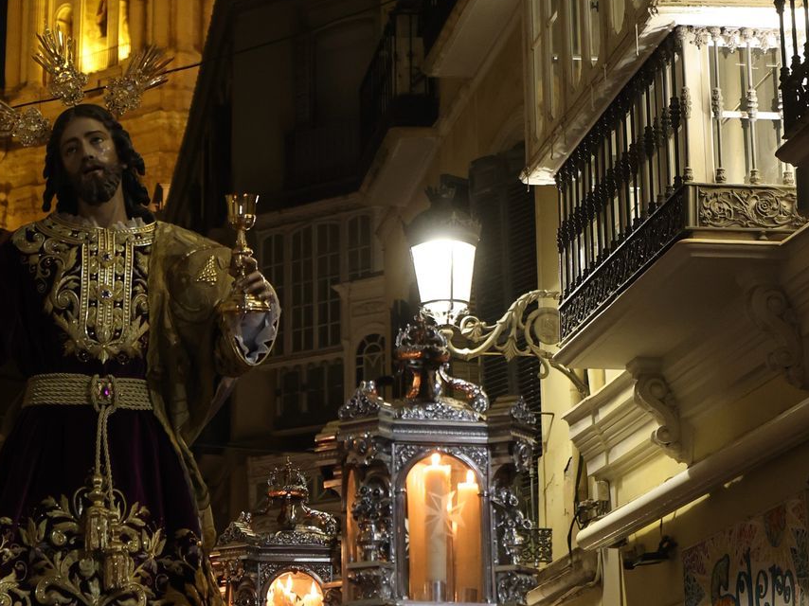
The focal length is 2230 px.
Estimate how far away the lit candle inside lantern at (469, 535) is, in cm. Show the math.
Opposite edges: (468, 469), (470, 602)
Physical size ≈ 34.2 cm
Apparent size = √((470 - 468)² + (602 - 469)²) = 133 px
Distance from the camera = focal length · physical size / apparent size = 2230 · 34.2 / 133 = 573.4 cm
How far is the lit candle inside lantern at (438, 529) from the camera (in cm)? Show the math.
Opposite edges: (436, 458), (436, 602)
Physical size ≈ 36.9 cm
Apparent size = 602 - 458 = 144 px
Distance from the camera = focal length · physical size / apparent size = 2230 · 36.9 / 144 = 571.4 cm
